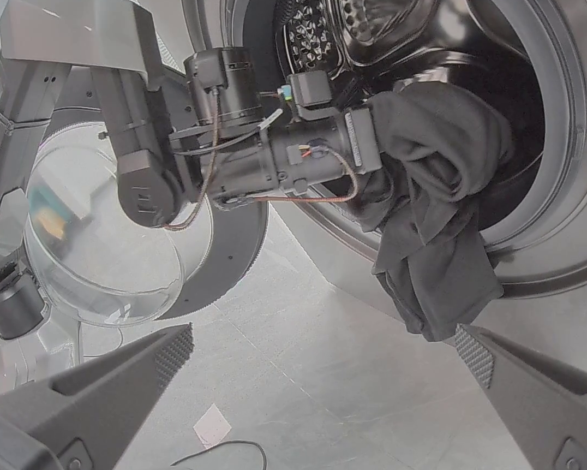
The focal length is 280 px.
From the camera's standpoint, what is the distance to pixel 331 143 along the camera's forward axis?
203 millimetres

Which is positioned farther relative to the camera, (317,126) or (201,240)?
(201,240)

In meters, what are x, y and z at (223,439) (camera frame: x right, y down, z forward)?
(-0.158, 0.456, 0.567)

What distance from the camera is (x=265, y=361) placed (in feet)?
2.16

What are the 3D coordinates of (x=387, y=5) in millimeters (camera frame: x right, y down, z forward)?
(148, -366, 346)

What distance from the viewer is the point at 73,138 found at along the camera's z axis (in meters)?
0.31

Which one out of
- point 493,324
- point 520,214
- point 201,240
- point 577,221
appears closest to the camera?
point 577,221

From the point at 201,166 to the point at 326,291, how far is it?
0.55 meters

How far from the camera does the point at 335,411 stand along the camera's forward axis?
50.6cm

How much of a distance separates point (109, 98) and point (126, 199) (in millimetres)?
82

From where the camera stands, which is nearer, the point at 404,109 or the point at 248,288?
the point at 404,109

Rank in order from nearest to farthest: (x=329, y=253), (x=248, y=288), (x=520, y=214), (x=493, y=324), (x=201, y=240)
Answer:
(x=520, y=214)
(x=493, y=324)
(x=201, y=240)
(x=329, y=253)
(x=248, y=288)

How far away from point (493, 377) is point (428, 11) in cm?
44.6

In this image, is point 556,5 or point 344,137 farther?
point 344,137

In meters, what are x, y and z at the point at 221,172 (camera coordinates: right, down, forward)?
(-0.056, -0.047, 0.213)

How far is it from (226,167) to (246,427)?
0.59 meters

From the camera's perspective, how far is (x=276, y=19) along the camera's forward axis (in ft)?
0.78

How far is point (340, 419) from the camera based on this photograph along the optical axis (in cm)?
49.1

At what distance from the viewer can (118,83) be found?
17.5 centimetres

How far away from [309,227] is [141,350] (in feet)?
1.38

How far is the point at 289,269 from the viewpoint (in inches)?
32.41

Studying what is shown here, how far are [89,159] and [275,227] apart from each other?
71.4cm

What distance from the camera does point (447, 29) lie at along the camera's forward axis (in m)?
0.30
